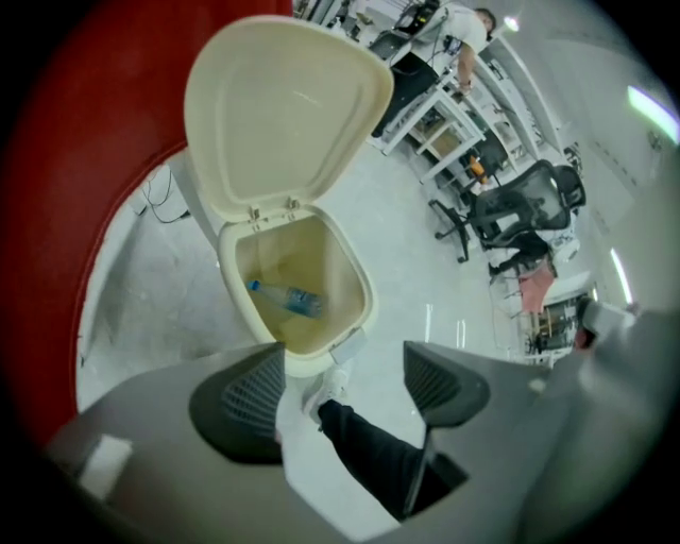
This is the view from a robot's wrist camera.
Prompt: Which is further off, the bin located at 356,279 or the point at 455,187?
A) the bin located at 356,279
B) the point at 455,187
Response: B)

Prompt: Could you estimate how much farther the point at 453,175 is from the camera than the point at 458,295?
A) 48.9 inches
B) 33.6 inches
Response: B)

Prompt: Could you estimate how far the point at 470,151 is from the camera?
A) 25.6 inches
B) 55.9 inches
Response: B)

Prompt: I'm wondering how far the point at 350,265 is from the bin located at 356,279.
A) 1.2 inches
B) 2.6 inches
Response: A)

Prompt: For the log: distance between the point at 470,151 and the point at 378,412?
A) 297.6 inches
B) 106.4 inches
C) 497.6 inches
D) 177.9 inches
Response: B)

